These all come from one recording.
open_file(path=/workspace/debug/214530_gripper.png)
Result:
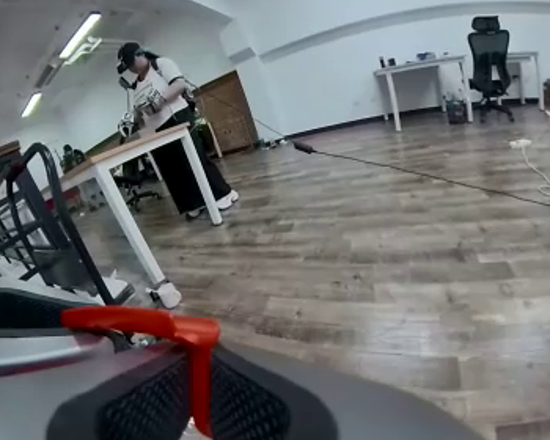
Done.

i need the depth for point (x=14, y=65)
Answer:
2.21m.
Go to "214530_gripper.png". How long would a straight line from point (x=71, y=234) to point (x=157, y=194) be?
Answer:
2.96m.
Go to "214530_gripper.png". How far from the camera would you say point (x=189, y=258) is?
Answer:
1.38m.
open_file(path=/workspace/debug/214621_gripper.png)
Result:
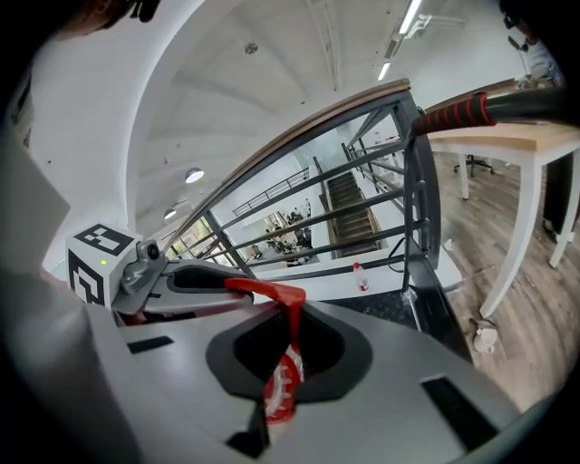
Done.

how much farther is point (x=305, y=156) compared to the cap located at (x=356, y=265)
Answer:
5.93m.
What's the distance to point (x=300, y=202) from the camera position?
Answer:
6.83m.
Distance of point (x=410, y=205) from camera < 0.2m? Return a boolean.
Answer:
False
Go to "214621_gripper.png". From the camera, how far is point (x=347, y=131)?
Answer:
5.24m.
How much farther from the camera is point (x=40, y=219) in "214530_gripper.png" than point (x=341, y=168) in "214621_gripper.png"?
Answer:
0.25m.
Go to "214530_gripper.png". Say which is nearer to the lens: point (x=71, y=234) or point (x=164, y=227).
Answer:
Point (x=71, y=234).
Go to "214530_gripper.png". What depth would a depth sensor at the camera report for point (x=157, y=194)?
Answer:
3.12m.
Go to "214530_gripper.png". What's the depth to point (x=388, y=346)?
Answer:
0.68m.
